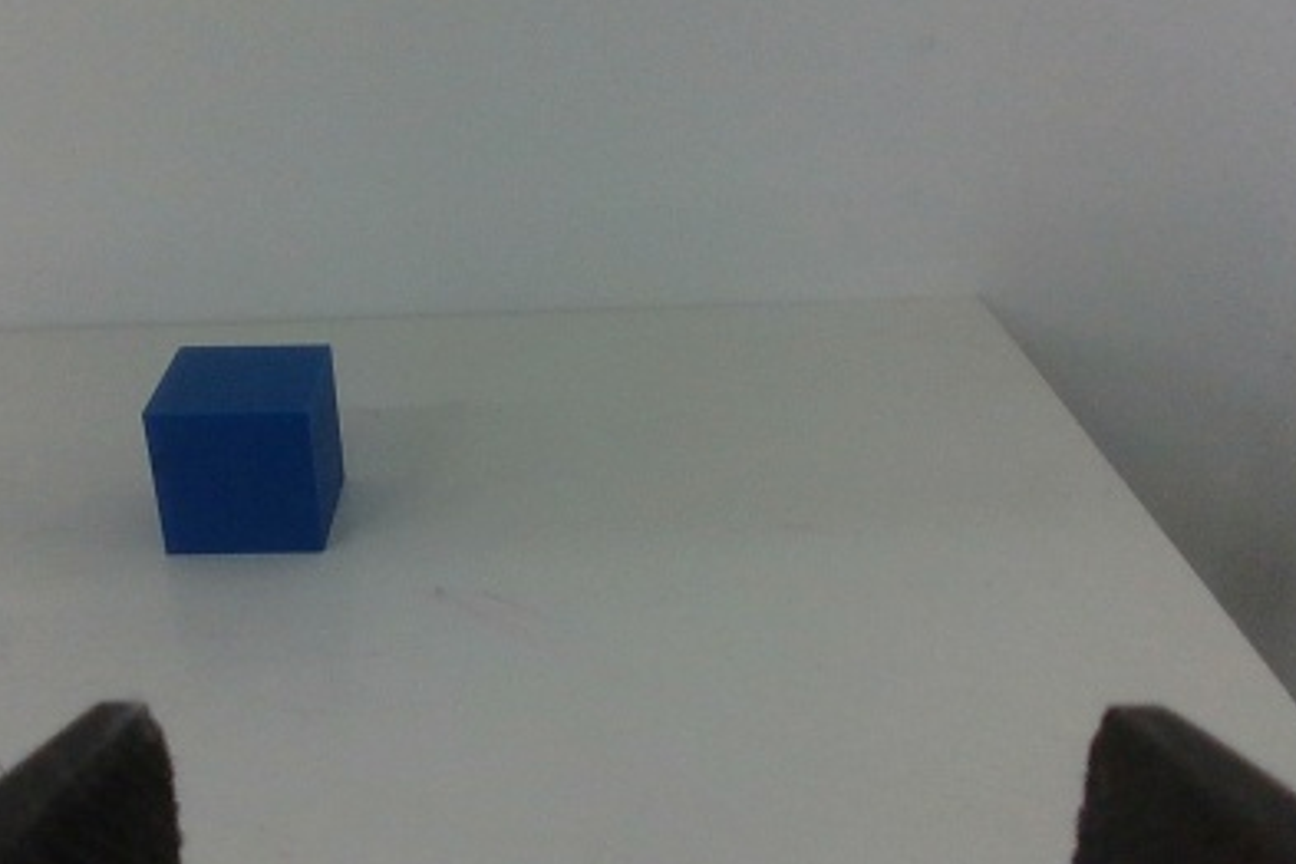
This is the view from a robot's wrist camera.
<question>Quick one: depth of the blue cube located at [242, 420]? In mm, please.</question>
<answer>454 millimeters</answer>
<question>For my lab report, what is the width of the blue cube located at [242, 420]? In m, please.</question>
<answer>0.061 meters</answer>
